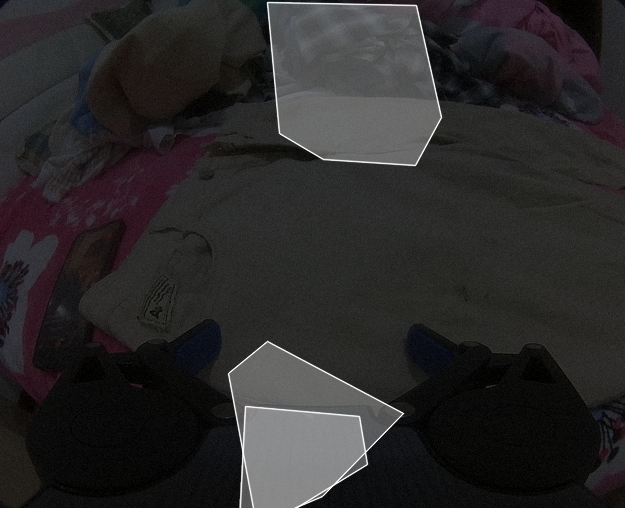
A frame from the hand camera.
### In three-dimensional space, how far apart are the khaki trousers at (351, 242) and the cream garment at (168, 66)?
37.6 cm

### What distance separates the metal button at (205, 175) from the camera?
27.8 cm

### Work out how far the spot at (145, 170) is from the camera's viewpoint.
35.1 cm

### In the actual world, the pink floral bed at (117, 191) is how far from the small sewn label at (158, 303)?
26.0 cm

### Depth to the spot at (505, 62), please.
36.4 cm

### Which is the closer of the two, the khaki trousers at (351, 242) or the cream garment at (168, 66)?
the khaki trousers

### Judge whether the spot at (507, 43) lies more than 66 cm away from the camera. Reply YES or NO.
NO

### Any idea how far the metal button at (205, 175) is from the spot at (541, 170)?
34.1 cm

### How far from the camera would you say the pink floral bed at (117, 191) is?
32.1 cm

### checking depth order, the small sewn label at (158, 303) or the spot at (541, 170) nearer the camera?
the small sewn label at (158, 303)

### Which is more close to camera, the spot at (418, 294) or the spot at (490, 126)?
the spot at (418, 294)

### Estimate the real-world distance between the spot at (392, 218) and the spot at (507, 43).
49.2 cm

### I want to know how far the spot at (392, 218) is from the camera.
20.5 cm

